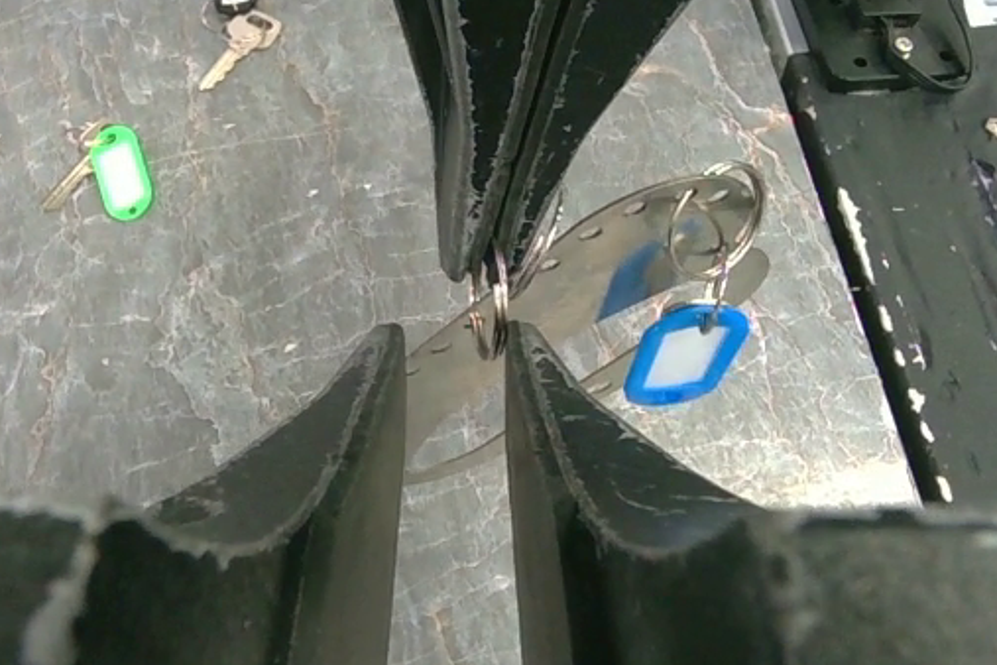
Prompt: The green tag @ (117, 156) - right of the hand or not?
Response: no

